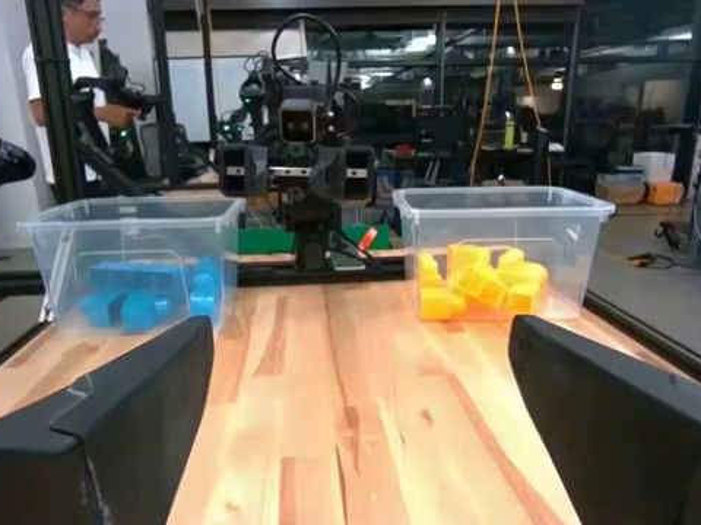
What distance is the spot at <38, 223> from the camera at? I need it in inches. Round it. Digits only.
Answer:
20
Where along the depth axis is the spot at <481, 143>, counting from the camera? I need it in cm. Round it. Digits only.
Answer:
467
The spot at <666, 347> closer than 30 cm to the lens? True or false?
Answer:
False.
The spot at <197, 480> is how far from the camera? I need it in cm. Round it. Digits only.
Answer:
35
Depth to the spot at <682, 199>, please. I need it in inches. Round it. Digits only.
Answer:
191
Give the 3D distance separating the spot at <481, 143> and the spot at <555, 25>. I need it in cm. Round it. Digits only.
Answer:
147
